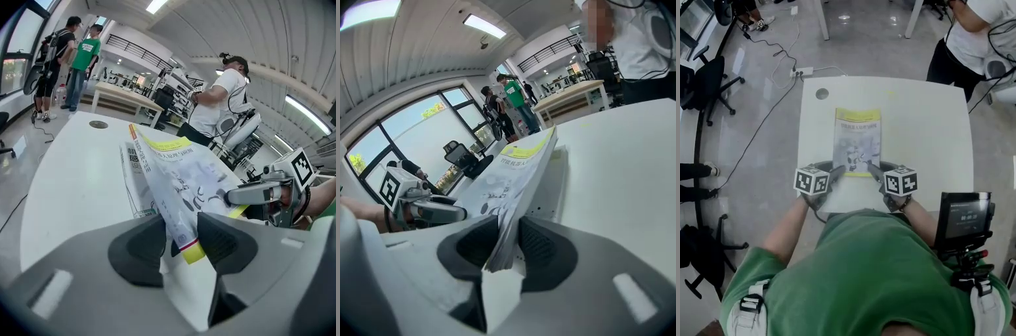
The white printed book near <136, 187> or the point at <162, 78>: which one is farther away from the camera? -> the point at <162, 78>
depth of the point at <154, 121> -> approx. 1.507m
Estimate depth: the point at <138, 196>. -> approx. 0.151m
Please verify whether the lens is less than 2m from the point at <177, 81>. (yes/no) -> no
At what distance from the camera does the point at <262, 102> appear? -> approx. 2.134m
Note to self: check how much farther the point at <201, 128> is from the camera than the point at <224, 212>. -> approx. 0.653m
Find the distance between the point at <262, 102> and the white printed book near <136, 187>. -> approx. 4.526m
